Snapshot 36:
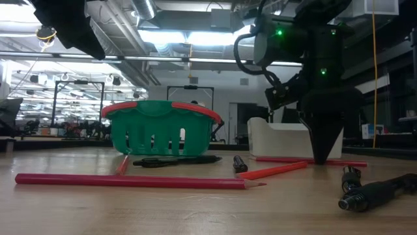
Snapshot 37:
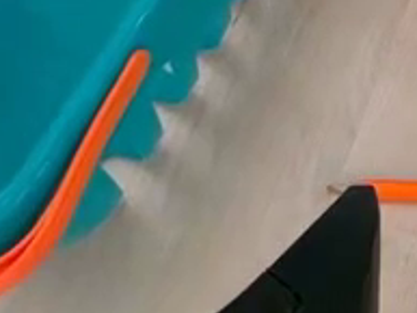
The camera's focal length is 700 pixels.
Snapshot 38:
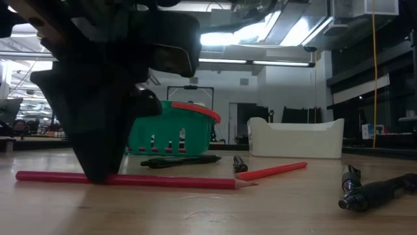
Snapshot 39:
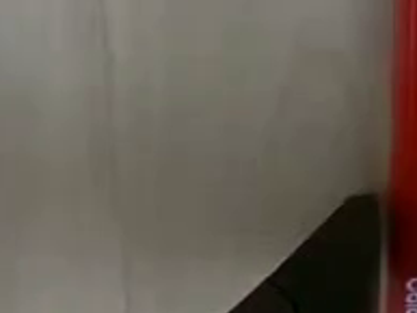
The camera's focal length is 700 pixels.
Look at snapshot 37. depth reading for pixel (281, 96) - 28.4 cm
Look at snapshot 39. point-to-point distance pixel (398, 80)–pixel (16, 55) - 5.2 cm
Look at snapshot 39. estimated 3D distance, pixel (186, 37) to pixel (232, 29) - 0.6 cm
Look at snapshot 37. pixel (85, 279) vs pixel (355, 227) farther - Pixel (85, 279)
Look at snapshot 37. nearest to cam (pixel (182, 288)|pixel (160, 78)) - Pixel (160, 78)
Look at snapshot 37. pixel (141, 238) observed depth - 27.6 cm
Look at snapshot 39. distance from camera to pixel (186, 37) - 9.7 cm
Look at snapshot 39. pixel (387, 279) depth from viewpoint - 10.3 cm
